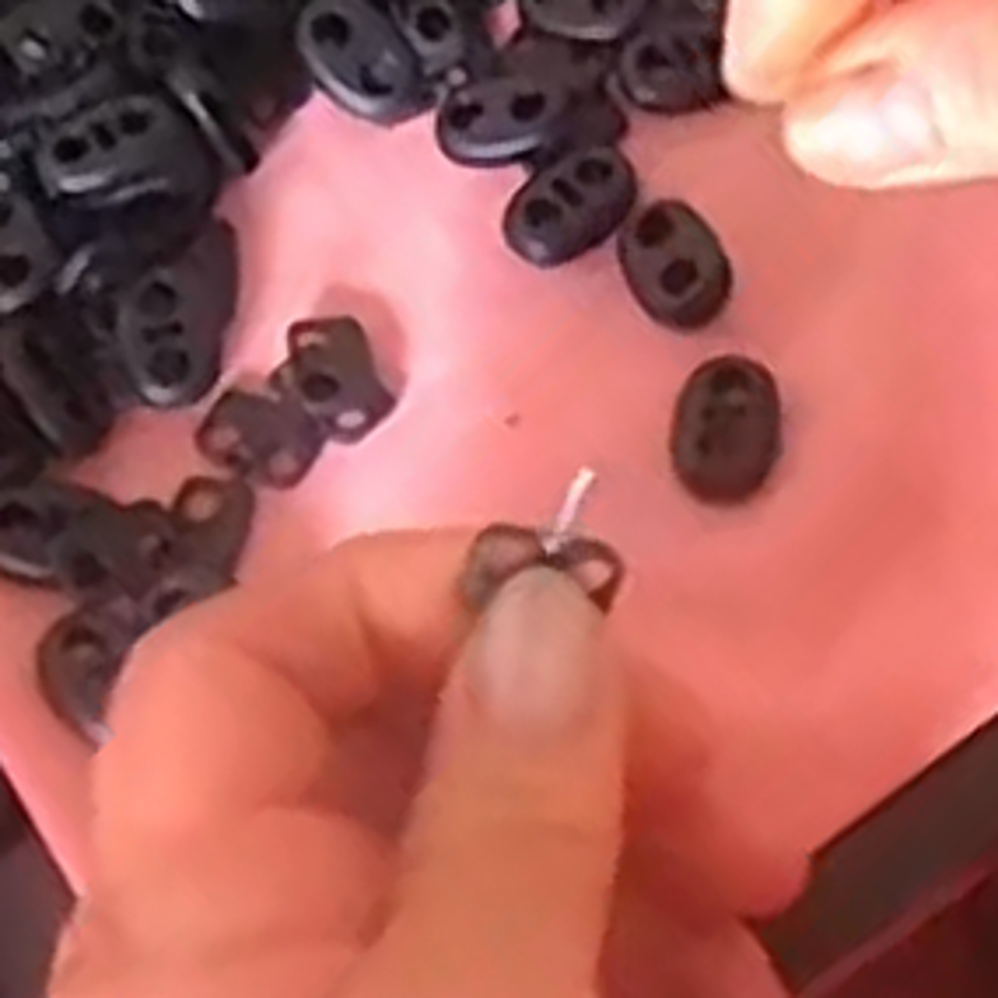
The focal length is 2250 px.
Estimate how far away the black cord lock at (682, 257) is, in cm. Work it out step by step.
Edge pixels: (672, 198), (672, 330)
Actual size ≈ 2.0 cm
Size in pixels = 330 - 198 = 132 px
Distance from the camera = focal length × actual size / size in pixels = 2250 × 2.0 / 132 = 34.1 cm
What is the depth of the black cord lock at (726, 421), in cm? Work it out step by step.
Edge pixels: (728, 354), (728, 507)
Actual size ≈ 2.2 cm
Size in pixels = 507 - 354 = 153 px
Distance from the camera = focal length × actual size / size in pixels = 2250 × 2.2 / 153 = 32.4 cm
